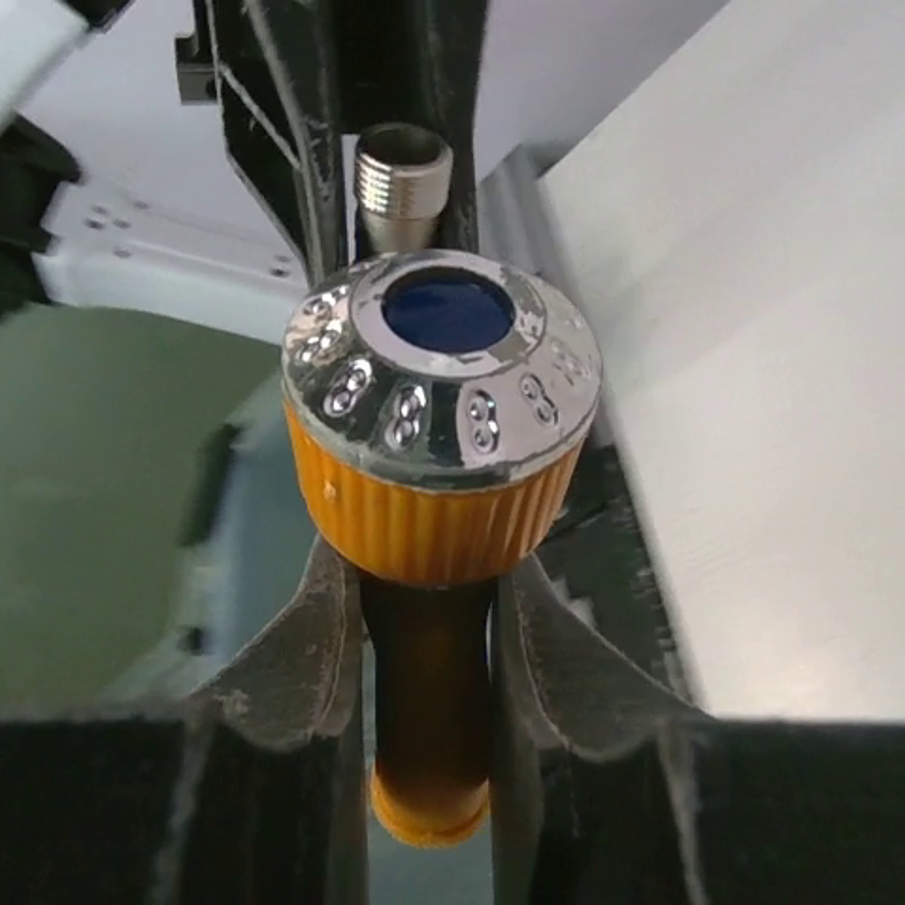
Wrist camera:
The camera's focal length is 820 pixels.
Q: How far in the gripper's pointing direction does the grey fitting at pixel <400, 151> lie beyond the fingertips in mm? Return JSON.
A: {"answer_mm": 69}
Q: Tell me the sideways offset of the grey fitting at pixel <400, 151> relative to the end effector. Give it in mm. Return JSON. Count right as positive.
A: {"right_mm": -8}
